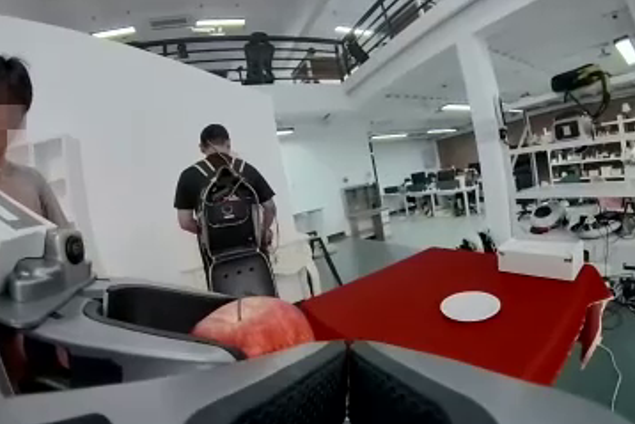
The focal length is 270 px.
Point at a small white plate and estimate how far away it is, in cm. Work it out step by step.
Location: (470, 306)
Edges: (440, 306), (501, 306)
Size in the image = 501 - 440 = 61 px
Actual size ≈ 15.6 cm
Depth = focal length × actual size / size in the image = 270 × 15.6 / 61 = 69.0 cm
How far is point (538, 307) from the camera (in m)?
0.566
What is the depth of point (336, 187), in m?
5.502
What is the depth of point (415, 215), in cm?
681.7
